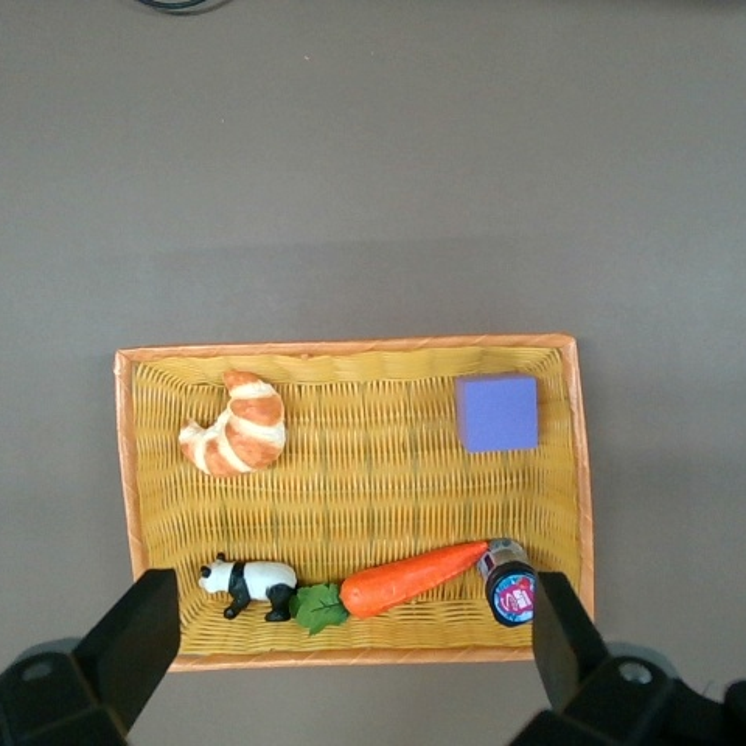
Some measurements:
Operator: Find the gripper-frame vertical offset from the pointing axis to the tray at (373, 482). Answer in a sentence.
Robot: The gripper's vertical error to the tray at (373, 482), expressed in its own frame, is 0.072 m down.
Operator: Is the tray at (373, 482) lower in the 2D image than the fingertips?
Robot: No.
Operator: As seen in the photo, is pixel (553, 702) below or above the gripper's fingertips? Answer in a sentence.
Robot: In the photo, pixel (553, 702) is below the gripper's fingertips.
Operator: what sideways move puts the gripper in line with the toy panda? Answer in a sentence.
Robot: Measured sideways from the fingers, the position of the toy panda is 0.122 m to the left.
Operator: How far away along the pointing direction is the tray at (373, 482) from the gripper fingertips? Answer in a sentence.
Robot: To be level with the tray, the gripper must still advance 0.406 m.
